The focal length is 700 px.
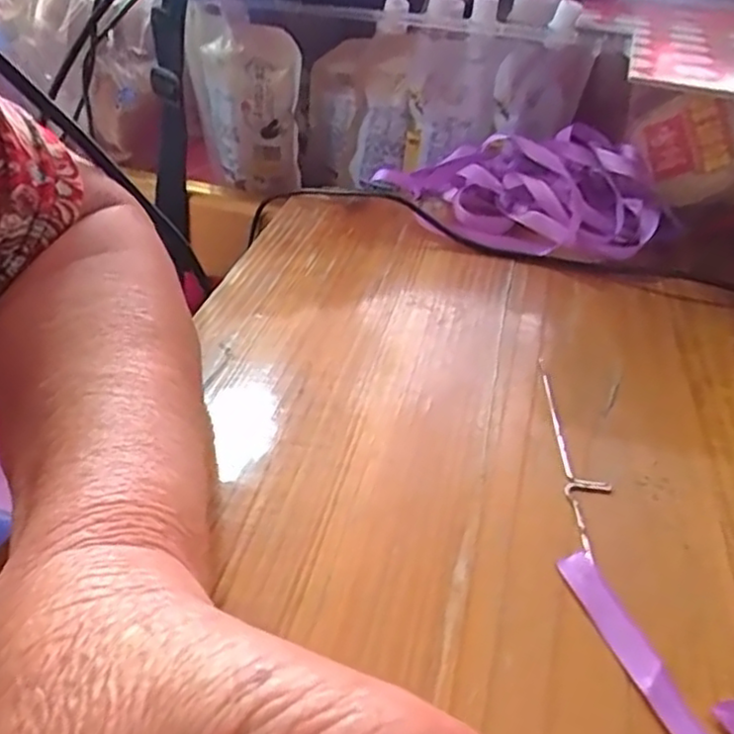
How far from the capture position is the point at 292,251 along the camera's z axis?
0.383 m

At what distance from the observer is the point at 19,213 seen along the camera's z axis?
0.226 m

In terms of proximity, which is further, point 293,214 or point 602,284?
point 293,214

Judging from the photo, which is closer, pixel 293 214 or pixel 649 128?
pixel 293 214

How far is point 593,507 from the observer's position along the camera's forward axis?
9.41 inches

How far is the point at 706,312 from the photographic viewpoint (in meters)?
0.352

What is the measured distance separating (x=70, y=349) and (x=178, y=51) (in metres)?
0.320

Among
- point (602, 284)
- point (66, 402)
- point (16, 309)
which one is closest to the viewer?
point (66, 402)

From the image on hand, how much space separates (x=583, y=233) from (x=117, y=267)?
26.6 centimetres

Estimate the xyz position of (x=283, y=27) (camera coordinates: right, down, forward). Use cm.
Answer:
(-5.6, -22.6, 46.4)

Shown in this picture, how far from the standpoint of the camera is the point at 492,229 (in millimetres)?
393

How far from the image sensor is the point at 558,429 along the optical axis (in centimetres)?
26.9

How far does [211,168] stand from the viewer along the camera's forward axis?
0.544 meters

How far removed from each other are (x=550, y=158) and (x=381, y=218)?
0.329ft

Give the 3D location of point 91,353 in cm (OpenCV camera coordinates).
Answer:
(-7.6, -0.4, 19.3)

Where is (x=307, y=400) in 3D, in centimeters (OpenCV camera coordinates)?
(-2.4, 1.3, 27.5)

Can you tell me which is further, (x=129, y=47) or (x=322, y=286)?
(x=129, y=47)

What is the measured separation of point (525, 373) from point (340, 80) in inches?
11.66

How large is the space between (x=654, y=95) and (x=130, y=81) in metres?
0.383

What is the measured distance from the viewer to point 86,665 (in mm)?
90

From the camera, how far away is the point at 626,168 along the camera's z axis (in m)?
0.420

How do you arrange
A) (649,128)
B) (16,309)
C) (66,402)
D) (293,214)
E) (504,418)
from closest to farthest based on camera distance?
1. (66,402)
2. (16,309)
3. (504,418)
4. (293,214)
5. (649,128)

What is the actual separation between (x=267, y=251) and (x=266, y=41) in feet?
0.566
